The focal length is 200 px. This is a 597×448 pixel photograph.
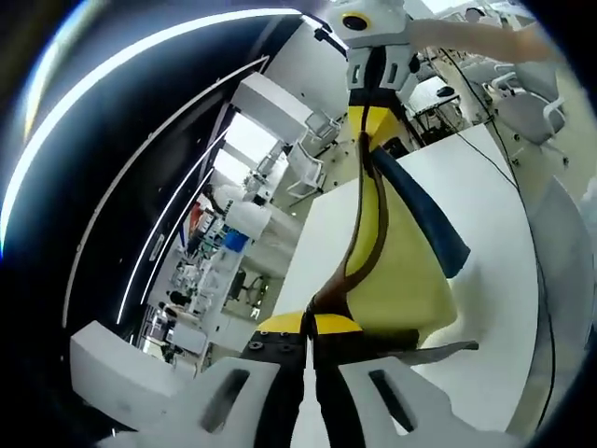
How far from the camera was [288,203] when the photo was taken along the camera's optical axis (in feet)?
13.041

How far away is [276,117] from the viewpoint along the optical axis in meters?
3.821

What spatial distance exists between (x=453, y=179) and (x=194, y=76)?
10.699 ft

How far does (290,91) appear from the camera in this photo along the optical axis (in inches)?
166.30

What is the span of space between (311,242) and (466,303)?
0.899 meters

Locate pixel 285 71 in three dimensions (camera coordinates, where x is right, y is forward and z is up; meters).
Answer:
(-0.562, 3.723, 3.827)

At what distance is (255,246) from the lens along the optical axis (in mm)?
2420

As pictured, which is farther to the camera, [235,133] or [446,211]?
[235,133]

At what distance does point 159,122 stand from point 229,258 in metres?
2.221

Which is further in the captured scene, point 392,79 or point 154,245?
point 154,245

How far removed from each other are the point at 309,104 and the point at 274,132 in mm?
1278

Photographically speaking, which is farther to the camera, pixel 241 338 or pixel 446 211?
pixel 241 338

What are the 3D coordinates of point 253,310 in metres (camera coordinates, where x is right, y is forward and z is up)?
(-0.902, 2.920, -1.357)

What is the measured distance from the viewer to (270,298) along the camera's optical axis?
2881 millimetres

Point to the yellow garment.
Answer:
[406, 271]

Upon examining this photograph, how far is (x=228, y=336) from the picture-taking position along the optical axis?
1.925 m

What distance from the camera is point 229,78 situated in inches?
107.93

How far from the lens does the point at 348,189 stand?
112.9 cm
